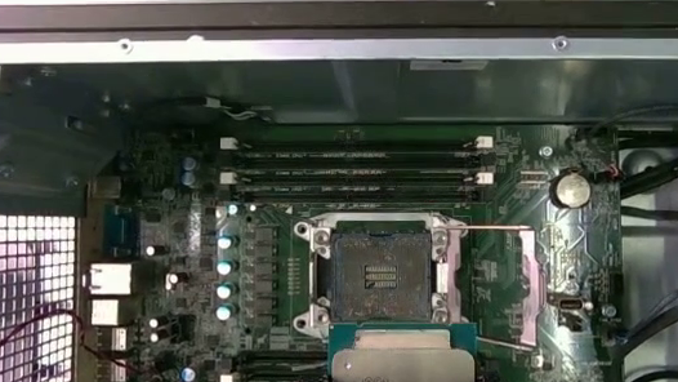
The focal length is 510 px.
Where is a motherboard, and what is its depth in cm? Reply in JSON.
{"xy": [281, 234], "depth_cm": 30.7}
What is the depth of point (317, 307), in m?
0.297
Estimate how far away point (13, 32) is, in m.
0.163
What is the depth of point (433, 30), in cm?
15.9
